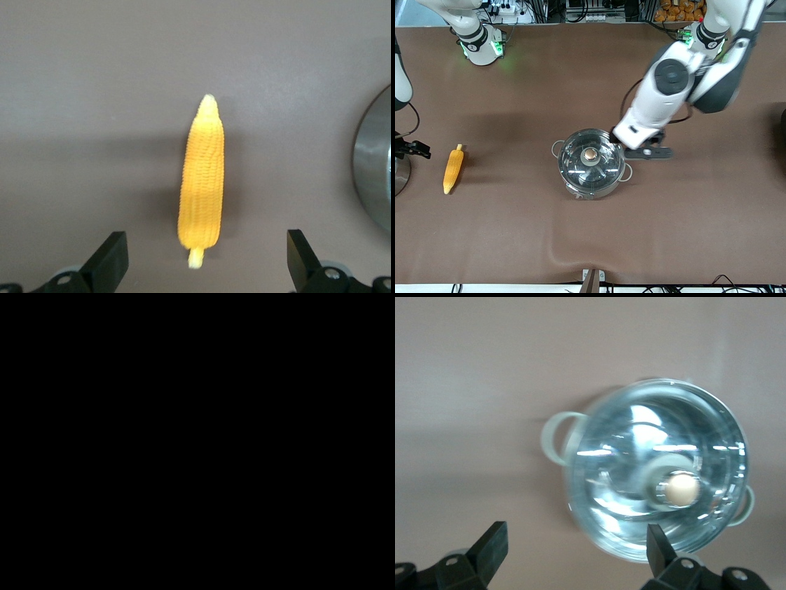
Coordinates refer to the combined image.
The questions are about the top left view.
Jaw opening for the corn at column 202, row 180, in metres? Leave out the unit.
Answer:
0.048
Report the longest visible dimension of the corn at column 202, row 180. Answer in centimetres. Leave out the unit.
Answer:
20.8
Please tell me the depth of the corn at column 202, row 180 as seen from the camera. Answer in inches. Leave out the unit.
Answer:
11.9
